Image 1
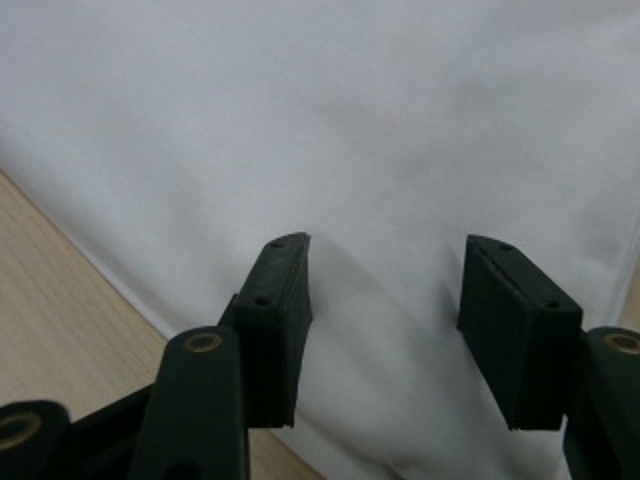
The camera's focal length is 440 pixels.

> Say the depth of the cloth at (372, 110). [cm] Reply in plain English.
In camera coordinates, the cloth at (372, 110) has a depth of 13.5 centimeters.
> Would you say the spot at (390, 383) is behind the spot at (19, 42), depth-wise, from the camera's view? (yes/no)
no
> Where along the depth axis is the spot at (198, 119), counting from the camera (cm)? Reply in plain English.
The depth of the spot at (198, 119) is 13.5 centimeters.
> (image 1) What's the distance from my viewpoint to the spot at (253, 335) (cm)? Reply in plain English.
The camera is separated from the spot at (253, 335) by 7.1 centimeters.
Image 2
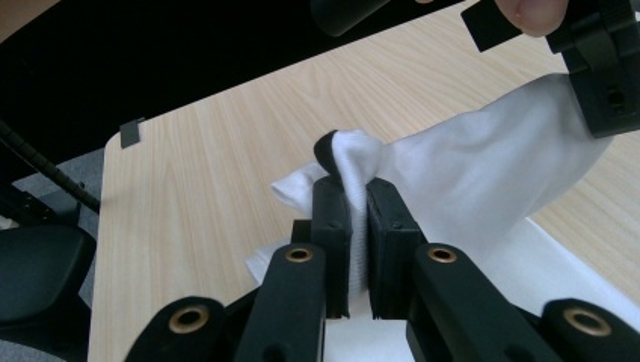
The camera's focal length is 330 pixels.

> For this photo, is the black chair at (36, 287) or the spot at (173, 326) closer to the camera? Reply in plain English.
Of the black chair at (36, 287) and the spot at (173, 326), nearest the camera position is the spot at (173, 326).
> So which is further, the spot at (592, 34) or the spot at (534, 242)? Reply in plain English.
Between the spot at (592, 34) and the spot at (534, 242), the one lying at greater depth is the spot at (534, 242).
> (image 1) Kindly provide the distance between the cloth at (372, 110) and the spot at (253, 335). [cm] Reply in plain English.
A straight line from the cloth at (372, 110) to the spot at (253, 335) would be 8.9 centimeters long.
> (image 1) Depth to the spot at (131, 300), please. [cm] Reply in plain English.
The spot at (131, 300) sits 11.6 centimeters from the camera.
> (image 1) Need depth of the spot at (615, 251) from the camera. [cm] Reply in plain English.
The range from the camera to the spot at (615, 251) is 11.7 centimeters.
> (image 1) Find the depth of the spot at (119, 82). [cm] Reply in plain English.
The spot at (119, 82) has a depth from the camera of 14.1 centimeters.
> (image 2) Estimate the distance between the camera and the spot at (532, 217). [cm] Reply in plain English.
The camera is separated from the spot at (532, 217) by 22.6 centimeters.
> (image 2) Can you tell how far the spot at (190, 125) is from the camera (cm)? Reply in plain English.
The distance from the camera to the spot at (190, 125) is 36.5 centimeters.
